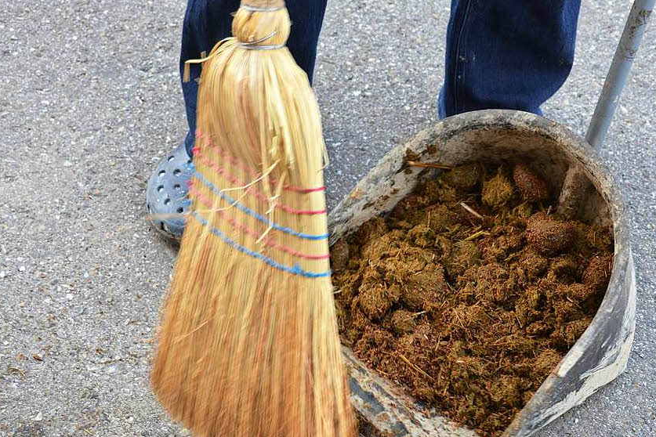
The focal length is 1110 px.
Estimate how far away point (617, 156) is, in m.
1.255
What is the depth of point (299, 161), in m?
0.796
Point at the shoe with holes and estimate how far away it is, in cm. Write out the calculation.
Pixel: (170, 193)
Edge pixels: (164, 235), (178, 145)
Size in pixels = sqrt((178 - 164)^2 + (235 - 145)^2) = 91 px
True size ≈ 9.5 cm
Depth = focal length * true size / size in pixels = 1110 * 9.5 / 91 = 115.9 cm
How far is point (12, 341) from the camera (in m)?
1.059
